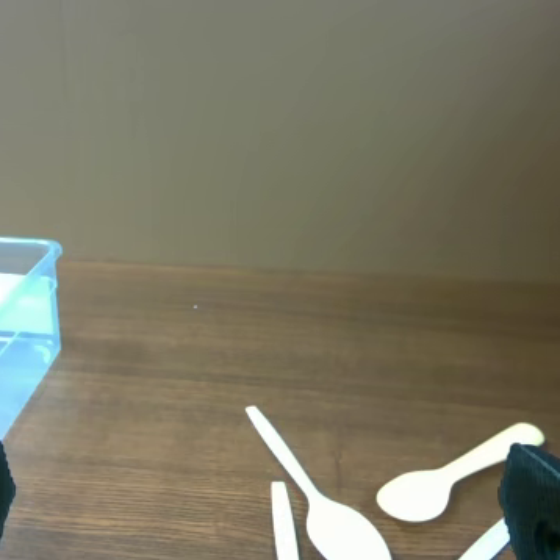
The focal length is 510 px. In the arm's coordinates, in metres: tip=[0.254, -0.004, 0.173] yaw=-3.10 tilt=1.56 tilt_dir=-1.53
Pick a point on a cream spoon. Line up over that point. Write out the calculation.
Cream spoon: pixel (457, 473)
Going straight down, the gripper lands: below the picture
Gap right in the picture: about 0.145 m
Gap up in the picture: about 0.185 m
Picture right, in the arm's axes = (cos(yaw), sin(yaw)) = (cos(-3.10), sin(-3.10)) = (-0.999, -0.042)
Picture up, in the arm's axes = (-sin(yaw), cos(yaw)) = (0.042, -0.999)
Move = gap right * picture right + gap up * picture up = 0.145 * (-0.999, -0.042) + 0.185 * (0.042, -0.999) = (-0.137, -0.191) m
New position = tip + move = (0.254, -0.004) + (-0.137, -0.191) = (0.117, -0.195) m
Distance to move = sqrt((-0.137)^2 + (-0.191)^2) = 0.235 m
Lined up before the move (within 0.02 m)? 0.235 >= 0.02, so no
